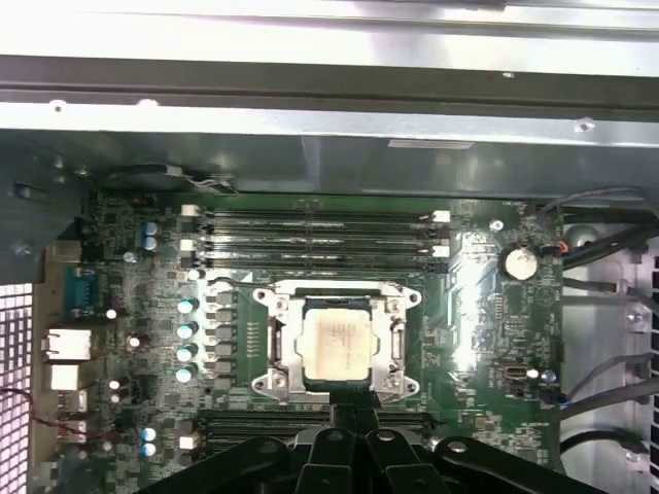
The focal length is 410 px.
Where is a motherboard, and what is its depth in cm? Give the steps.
Position in the image: (224, 311)
Edge pixels: (53, 342), (561, 342)
Size in the image = 561 - 53 = 508 px
Real size ≈ 30.3 cm
Distance = focal length × real size / size in the image = 410 × 30.3 / 508 = 24.5 cm
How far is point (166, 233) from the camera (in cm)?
25.5
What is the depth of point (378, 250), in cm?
25.6
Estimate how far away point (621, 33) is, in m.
0.288
